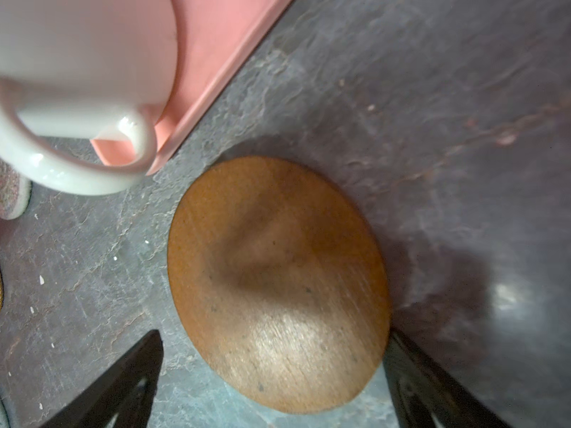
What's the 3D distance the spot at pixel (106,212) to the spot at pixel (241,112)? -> 4.9 inches
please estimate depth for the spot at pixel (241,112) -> 4.3 inches
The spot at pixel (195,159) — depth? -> 4.8 inches
